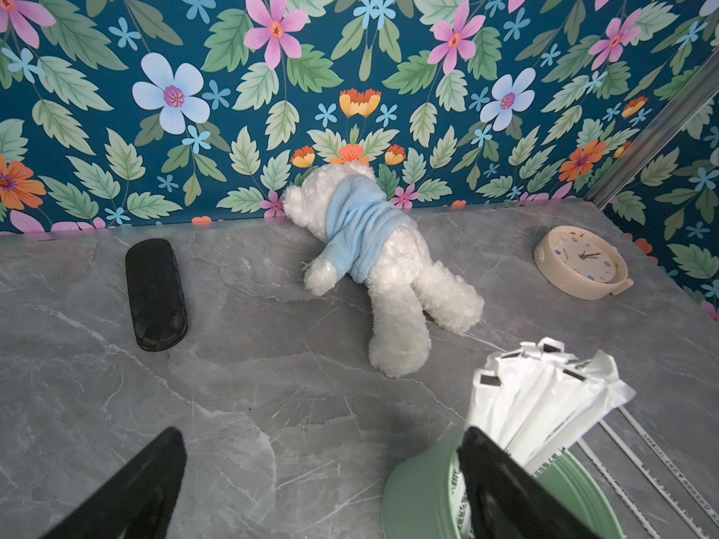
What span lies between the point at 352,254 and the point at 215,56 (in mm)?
275

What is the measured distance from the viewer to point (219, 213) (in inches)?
18.92

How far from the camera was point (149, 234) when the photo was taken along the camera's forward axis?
1.462 feet

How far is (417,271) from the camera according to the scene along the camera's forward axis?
1.320ft

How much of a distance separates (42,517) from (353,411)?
302 millimetres

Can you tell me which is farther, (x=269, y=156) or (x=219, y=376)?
(x=269, y=156)

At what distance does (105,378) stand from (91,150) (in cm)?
27.7

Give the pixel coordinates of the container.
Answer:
[419, 493]

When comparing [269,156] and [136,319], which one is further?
[269,156]

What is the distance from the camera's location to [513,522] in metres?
0.074

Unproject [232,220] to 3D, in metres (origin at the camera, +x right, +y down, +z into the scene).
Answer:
(-0.220, -0.079, 0.497)

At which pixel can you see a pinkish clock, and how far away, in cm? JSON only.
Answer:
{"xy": [580, 261], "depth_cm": 54.8}

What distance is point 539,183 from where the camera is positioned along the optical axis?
66.4 centimetres

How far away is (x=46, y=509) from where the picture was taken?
241 millimetres

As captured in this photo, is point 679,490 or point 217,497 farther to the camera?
point 679,490

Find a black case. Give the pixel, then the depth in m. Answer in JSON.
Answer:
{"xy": [154, 294], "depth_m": 0.349}

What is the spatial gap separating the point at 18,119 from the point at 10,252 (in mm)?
182

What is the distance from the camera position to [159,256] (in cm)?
38.3

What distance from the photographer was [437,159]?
54.3 cm

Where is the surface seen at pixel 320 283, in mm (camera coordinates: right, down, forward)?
(-53, 18, 389)
